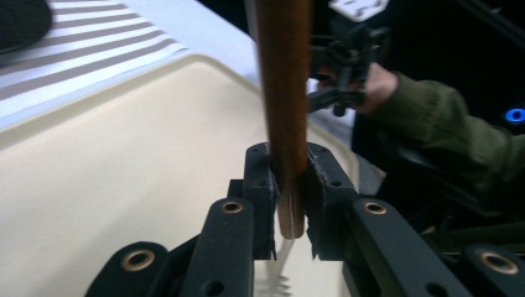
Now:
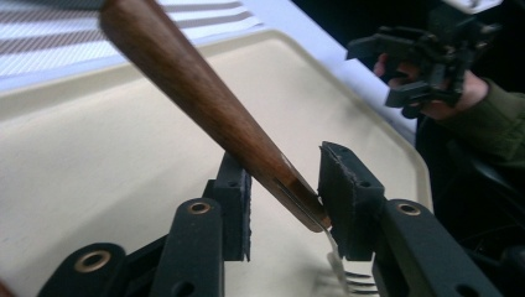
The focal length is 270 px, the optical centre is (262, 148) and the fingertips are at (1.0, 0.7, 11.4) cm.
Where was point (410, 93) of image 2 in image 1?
[320, 98]
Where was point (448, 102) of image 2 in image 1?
[355, 101]
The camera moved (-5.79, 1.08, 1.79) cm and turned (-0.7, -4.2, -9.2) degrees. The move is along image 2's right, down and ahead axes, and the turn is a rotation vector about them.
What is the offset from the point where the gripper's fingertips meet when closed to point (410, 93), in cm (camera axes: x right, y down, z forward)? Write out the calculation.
In image 1: (320, 98)
Lens distortion: small
Corrected for the turn = (320, 98) rotated by (0.7, 4.2, 9.2) degrees = (349, 105)
Disparity in x = 349 - 410 = -61 px
Pixels from centre = 349 - 262 = 87 px
Depth = (focal length · move right - pixels from centre · move ahead) / disparity = (270 · (-5.79) - 87 · 1.79) / (-61) = (-1563.3 - 155.73) / (-61) = -1719.03 / (-61) = 28.2 cm
Right of the camera ≈ 15.6 cm
Down from the camera ≈ -5.8 cm
From the fingertips = (right, down, depth) - fingertips = (15.6, -5.8, 28.2) - (1.0, 0.7, 11.4) = (14.6, -6.5, 16.8) cm
Would the fingertips close on that exact spot? no
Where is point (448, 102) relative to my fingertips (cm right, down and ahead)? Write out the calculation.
In image 1: (355, 101)
Lens distortion: small
Corrected for the turn = (355, 101) rotated by (0.7, 4.2, 9.2) degrees = (385, 114)
Disparity in x = 385 - 448 = -63 px
Pixels from centre = 385 - 262 = 123 px
Depth = (focal length · move right - pixels from centre · move ahead) / disparity = (270 · (-5.79) - 123 · 1.79) / (-63) = (-1563.3 - 220.17) / (-63) = -1783.47 / (-63) = 28.3 cm
Right of the camera ≈ 19.8 cm
Down from the camera ≈ -5.0 cm
From the fingertips = (right, down, depth) - fingertips = (19.8, -5.0, 28.3) - (1.0, 0.7, 11.4) = (18.8, -5.7, 16.9) cm
Would the fingertips close on that exact spot? no
